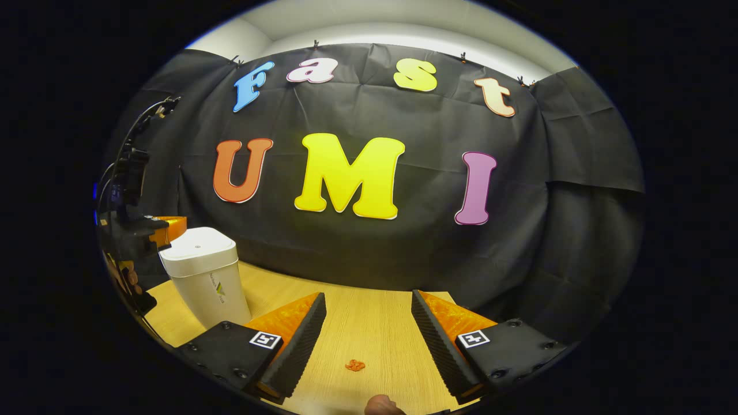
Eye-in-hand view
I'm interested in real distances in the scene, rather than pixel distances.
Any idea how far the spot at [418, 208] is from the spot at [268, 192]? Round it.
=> 56 centimetres
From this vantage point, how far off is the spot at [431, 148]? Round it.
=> 61 centimetres
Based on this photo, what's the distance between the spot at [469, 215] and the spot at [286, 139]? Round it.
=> 77 centimetres
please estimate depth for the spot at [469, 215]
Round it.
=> 61 centimetres
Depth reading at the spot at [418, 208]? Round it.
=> 61 centimetres
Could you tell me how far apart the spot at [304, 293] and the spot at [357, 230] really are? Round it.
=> 34 centimetres
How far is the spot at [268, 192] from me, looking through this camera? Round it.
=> 62 centimetres
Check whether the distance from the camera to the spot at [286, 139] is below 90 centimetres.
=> Yes
